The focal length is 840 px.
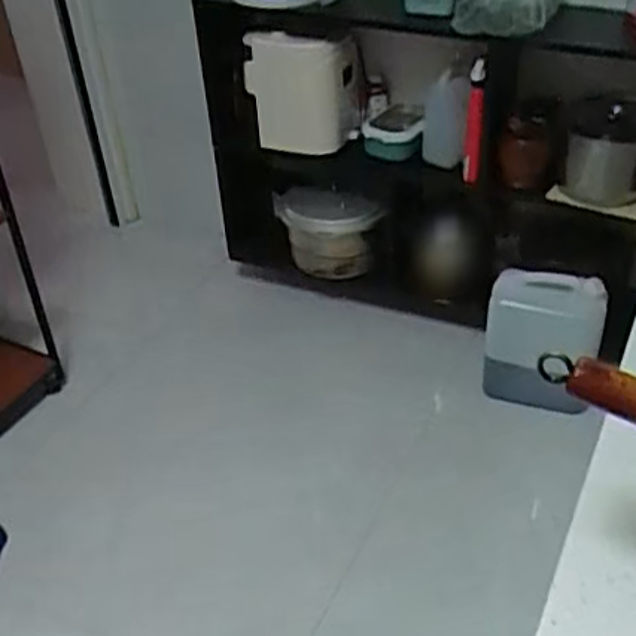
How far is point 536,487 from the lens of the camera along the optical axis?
6.105ft

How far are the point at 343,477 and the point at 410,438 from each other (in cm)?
19.2

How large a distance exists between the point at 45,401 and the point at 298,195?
803 millimetres

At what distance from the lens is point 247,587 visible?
5.710 feet

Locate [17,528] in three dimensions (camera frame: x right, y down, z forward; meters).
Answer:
(-0.644, 0.452, 1.820)

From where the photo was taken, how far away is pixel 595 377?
61.3 centimetres

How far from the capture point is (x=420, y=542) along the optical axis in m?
1.799

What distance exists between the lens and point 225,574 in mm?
1772

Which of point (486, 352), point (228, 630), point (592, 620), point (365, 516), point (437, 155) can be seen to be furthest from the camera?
point (437, 155)

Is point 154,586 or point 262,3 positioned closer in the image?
point 154,586

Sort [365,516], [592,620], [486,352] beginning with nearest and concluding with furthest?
[592,620] → [365,516] → [486,352]

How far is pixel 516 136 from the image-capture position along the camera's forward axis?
2.016 m

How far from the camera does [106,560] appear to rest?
1792 mm

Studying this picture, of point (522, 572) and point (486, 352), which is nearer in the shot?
point (522, 572)

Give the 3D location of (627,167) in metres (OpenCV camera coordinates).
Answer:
(0.704, -0.341, 1.901)

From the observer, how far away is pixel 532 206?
6.844ft

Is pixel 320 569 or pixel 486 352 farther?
pixel 486 352

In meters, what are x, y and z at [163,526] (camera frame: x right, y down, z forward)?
(-0.340, 0.460, 1.846)

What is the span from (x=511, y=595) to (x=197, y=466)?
2.568ft

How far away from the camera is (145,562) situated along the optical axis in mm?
1793

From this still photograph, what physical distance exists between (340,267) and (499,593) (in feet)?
3.269

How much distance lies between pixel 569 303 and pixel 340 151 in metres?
0.755

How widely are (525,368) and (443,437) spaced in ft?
0.864
